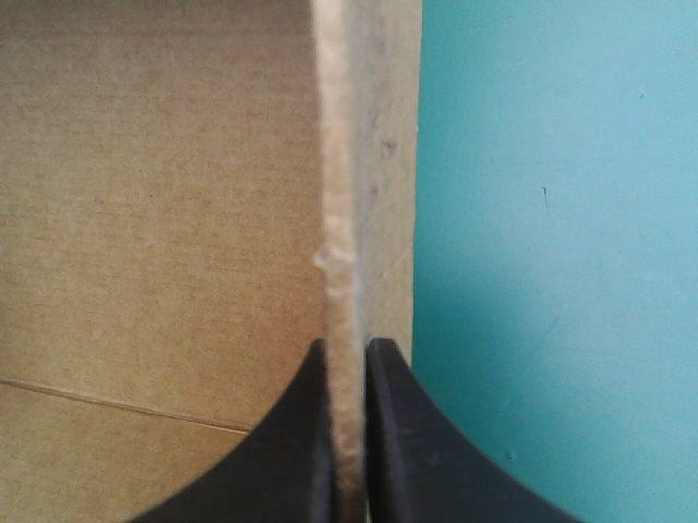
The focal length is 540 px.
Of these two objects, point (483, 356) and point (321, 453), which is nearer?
point (321, 453)

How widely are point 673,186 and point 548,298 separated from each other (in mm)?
104

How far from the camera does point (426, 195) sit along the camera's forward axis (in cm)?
39.8

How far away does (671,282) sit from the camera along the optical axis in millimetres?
327

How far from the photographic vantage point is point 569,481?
1.028 feet

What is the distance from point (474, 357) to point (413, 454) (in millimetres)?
291

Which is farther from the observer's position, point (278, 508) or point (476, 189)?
point (476, 189)

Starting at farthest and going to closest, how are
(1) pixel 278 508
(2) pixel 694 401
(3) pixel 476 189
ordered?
(3) pixel 476 189, (2) pixel 694 401, (1) pixel 278 508

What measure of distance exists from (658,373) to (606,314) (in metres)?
0.042

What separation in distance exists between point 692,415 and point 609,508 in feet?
0.228

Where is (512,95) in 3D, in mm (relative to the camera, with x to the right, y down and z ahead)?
(121, -104, 398)

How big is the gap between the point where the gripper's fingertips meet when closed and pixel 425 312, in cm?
25.6

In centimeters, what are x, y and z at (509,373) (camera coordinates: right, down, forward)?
(10.2, 8.7, 34.2)

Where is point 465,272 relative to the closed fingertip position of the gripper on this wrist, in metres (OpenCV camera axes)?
(0.079, -0.007, 0.249)

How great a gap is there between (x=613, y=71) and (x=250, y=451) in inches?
15.29

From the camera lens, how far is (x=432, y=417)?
3.39 inches

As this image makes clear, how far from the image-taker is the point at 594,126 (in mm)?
370

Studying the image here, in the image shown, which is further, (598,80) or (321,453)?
(598,80)

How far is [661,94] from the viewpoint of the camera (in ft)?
1.183

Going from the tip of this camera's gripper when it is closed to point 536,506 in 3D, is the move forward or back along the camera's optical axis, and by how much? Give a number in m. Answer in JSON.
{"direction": "back", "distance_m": 0.059}

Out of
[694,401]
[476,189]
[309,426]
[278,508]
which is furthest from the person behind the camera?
[476,189]

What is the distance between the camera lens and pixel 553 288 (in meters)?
0.348

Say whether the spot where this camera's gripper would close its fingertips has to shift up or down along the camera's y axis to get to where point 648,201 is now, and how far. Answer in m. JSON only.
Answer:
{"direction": "up", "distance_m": 0.054}

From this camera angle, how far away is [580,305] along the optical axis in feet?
1.115

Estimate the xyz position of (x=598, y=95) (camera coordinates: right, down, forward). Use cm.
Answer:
(17.3, -9.8, 37.6)

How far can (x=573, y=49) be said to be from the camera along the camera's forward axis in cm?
39.2

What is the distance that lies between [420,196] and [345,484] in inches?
12.46
